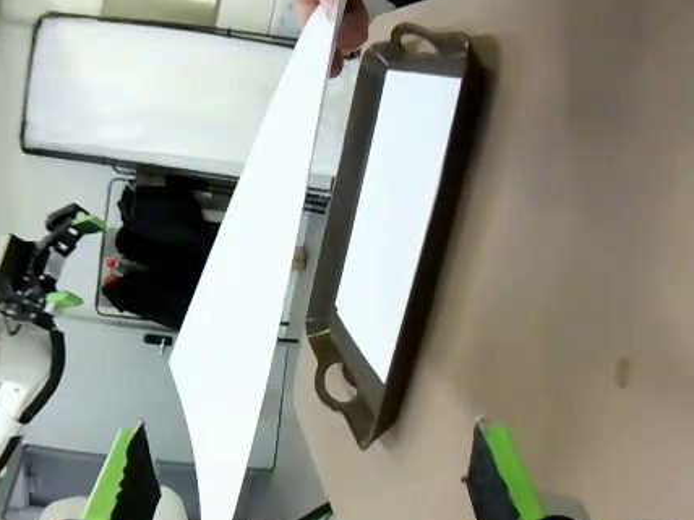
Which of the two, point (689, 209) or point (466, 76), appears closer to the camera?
point (689, 209)

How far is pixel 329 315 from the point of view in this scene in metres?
0.751

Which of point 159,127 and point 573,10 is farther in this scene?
point 159,127

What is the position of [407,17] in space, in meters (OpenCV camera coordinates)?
(0.074, -0.285, 0.642)

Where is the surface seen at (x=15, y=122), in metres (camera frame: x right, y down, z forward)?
(-2.420, -1.026, 3.712)

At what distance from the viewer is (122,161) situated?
386.1 centimetres

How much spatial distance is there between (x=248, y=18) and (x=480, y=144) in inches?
153.51

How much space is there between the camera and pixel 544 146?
376mm

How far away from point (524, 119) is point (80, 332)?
176.86 inches

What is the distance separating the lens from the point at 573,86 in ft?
1.146

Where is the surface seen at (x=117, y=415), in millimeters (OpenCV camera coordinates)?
(-1876, 1287, 4419)

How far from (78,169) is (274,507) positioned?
3017 mm

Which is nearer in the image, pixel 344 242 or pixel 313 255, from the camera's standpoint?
pixel 344 242

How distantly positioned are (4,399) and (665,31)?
892mm

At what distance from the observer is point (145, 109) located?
3786mm

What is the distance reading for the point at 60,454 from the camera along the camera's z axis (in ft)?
14.070

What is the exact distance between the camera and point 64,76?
3622 mm

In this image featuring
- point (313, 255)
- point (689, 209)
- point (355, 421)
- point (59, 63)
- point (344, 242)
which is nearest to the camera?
point (689, 209)

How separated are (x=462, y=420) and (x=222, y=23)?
4020 mm

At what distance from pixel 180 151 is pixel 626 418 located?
3.943 m

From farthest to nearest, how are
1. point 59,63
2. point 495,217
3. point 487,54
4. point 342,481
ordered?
point 59,63, point 342,481, point 487,54, point 495,217

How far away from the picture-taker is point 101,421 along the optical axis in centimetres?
440.1

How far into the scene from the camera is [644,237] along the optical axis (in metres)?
0.281
